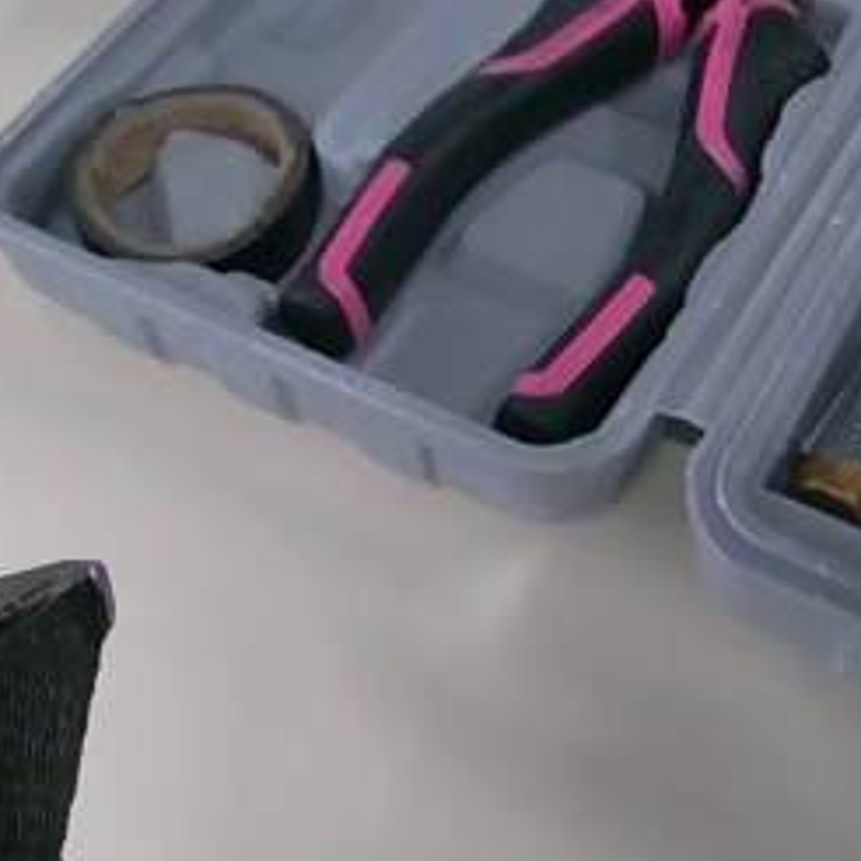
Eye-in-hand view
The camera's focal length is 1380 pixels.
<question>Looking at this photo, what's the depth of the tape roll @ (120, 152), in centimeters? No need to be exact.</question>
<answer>Roughly 24 centimeters.</answer>
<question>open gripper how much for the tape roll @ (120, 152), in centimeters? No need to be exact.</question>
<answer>4 centimeters</answer>
